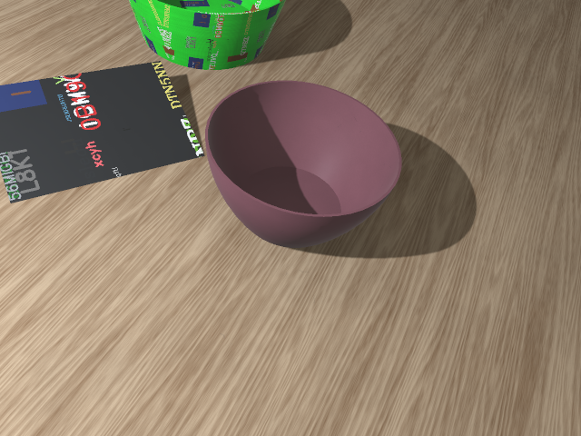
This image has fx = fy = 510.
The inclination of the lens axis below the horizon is 49°.
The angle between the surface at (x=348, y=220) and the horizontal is 81°.
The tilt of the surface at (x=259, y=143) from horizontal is 63°.
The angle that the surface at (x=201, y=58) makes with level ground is 74°.
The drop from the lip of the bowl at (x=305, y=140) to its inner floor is 59 mm.
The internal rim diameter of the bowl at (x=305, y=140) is 118 mm.
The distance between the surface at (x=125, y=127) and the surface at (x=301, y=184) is 134 mm.
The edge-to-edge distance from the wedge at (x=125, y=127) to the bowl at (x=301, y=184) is 33 mm.
